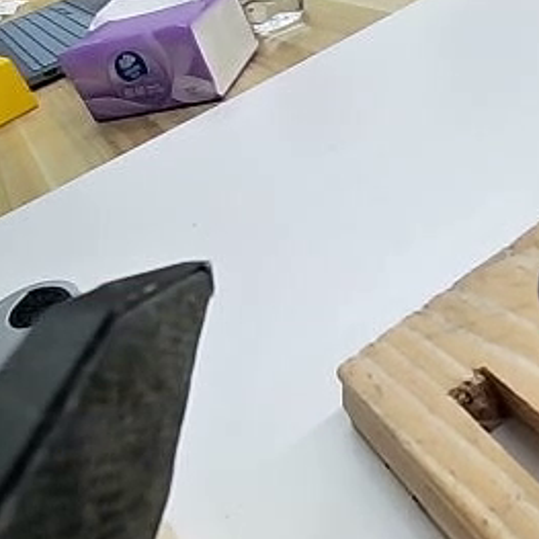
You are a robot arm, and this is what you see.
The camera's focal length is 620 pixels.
> Determine the physical width of the purple tissue pack.
1. 1 inch
2. 6 inches
3. 3 inches
3
> Length of the purple tissue pack (longest side)?
1. 6 inches
2. 12 inches
1
> Depth estimate for the purple tissue pack, please.
1. 35 inches
2. 18 inches
2
